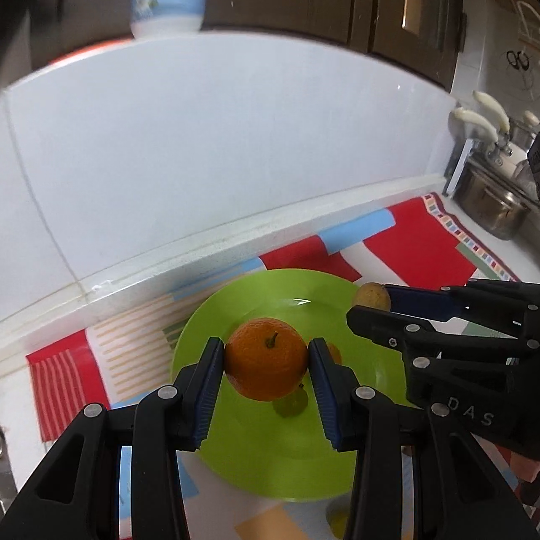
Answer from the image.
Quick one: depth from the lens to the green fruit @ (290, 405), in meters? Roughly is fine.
roughly 0.18 meters
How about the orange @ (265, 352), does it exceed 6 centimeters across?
no
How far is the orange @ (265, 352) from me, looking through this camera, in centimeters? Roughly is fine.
roughly 10 centimeters
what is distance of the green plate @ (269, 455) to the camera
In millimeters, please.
roughly 159 millimeters
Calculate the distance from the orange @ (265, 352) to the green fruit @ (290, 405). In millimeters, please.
roughly 101 millimeters
